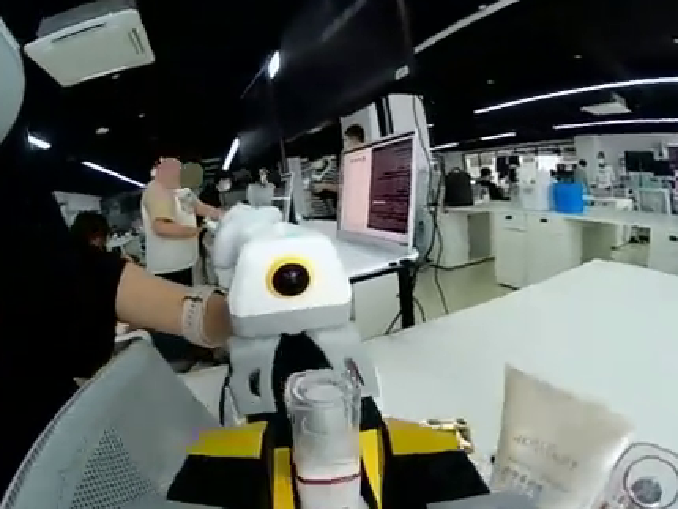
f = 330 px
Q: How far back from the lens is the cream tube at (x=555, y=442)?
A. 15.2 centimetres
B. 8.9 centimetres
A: B. 8.9 centimetres
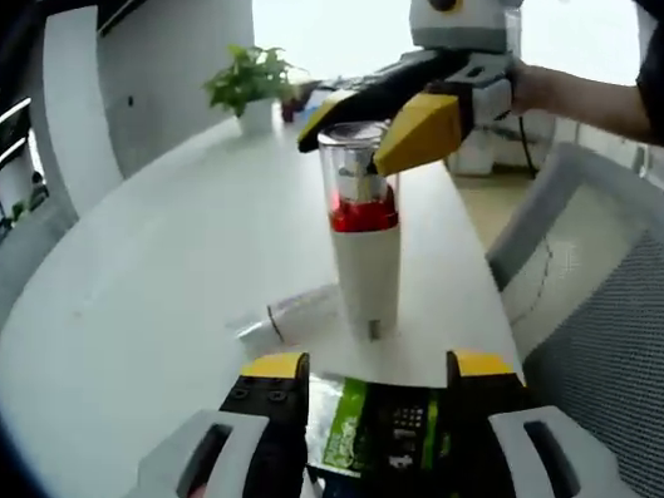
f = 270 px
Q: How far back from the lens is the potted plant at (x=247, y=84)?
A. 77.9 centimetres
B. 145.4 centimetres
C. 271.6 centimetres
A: A. 77.9 centimetres
